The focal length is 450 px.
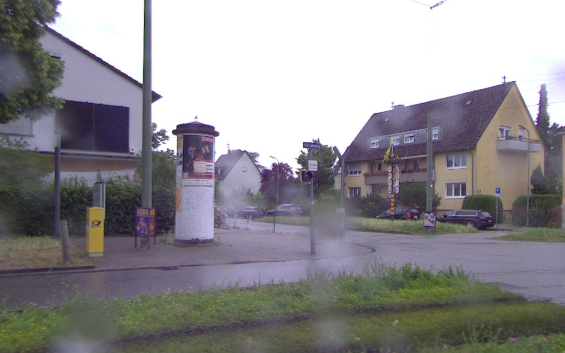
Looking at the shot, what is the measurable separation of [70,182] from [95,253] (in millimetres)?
6398

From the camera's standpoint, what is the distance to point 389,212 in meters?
30.7

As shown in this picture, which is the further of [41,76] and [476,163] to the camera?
[476,163]

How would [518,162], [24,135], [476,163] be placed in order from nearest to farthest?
[24,135] < [476,163] < [518,162]

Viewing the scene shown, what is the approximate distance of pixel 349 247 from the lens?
16686 mm

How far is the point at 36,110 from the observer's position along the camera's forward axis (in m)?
12.4

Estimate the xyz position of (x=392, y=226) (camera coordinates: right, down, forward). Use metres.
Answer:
(6.39, 2.84, 26.72)

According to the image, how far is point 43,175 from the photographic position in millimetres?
19998

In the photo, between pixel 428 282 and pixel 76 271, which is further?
pixel 76 271

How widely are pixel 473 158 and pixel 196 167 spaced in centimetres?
3486

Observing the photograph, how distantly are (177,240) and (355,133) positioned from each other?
47474 mm

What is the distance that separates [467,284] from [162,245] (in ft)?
31.6

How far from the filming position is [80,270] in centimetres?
1003

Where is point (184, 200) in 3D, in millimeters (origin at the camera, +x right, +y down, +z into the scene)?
(-3374, 809, 15290)

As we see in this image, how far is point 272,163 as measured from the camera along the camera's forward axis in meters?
57.7

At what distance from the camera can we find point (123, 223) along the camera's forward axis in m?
18.3

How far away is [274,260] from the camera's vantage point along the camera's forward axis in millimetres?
11984

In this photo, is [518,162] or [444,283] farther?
[518,162]

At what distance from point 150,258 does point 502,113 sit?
43.5m

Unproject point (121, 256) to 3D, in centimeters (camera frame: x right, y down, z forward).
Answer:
(-437, 207, 1191)

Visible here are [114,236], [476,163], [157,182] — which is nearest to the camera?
[114,236]

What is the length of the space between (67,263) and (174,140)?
6428 mm

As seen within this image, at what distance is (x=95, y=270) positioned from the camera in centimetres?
1206
